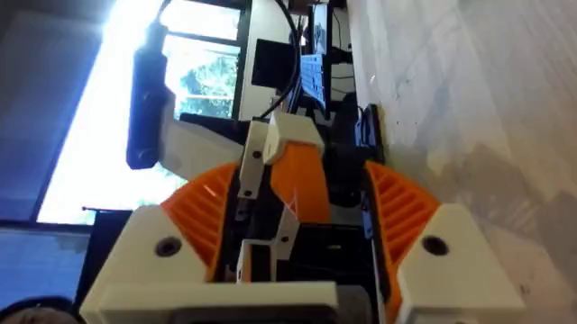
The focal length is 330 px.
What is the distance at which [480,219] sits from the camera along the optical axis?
259mm

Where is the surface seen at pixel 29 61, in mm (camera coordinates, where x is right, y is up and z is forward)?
(-1454, 530, 1819)

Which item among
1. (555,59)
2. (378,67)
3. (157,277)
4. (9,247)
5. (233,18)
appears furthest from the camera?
(233,18)

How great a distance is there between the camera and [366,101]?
511mm

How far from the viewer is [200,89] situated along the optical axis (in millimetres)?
2221

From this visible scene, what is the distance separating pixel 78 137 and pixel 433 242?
6.776 feet

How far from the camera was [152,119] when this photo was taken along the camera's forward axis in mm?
297

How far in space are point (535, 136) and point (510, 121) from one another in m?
0.024

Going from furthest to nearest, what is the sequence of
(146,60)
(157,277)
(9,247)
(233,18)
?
(233,18)
(9,247)
(146,60)
(157,277)

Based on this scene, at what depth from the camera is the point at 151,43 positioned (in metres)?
0.270

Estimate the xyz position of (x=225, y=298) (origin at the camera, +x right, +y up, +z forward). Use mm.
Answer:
(-18, -38, 89)

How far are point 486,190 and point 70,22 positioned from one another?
2388mm

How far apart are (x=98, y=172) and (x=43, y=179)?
0.238 m

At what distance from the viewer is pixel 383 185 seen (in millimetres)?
147

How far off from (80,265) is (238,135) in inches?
63.08

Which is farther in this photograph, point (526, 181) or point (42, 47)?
point (42, 47)

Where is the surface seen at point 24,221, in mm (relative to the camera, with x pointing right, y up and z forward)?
(-1261, -305, 1551)

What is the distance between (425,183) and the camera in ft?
1.103

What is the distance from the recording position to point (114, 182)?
1.762 metres

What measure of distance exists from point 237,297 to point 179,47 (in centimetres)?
241.9

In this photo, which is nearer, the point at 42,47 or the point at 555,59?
the point at 555,59

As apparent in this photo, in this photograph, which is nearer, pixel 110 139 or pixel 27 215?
pixel 27 215

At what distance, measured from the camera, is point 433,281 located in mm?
96
